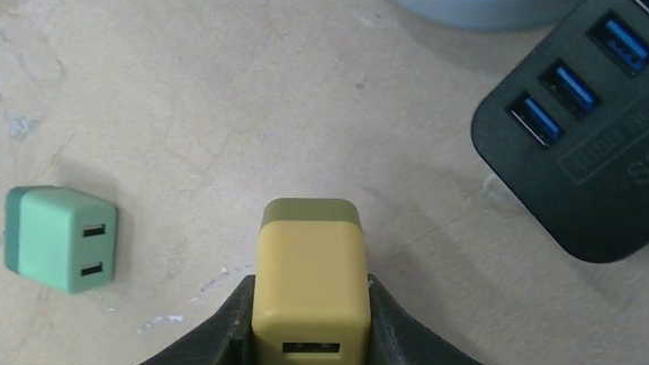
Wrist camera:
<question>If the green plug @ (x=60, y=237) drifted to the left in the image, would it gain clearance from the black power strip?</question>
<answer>yes</answer>
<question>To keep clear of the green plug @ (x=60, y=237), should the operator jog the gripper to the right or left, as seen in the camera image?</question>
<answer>right</answer>
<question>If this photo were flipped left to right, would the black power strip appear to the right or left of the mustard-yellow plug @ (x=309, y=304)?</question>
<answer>left</answer>
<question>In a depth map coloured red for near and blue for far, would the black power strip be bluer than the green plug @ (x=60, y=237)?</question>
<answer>no</answer>
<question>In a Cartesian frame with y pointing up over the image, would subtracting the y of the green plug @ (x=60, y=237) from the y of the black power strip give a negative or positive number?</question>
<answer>positive</answer>
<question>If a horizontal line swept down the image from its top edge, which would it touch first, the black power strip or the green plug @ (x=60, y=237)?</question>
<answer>the black power strip</answer>
